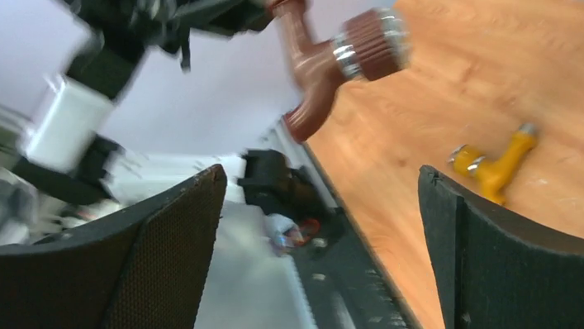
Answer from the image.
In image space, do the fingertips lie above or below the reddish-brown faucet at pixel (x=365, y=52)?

below

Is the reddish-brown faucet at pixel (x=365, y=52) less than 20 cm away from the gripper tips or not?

yes

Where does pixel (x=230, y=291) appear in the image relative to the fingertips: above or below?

below

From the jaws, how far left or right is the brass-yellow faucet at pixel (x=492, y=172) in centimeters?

right: 18.6 cm

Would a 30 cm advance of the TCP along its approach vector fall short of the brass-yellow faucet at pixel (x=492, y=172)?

no

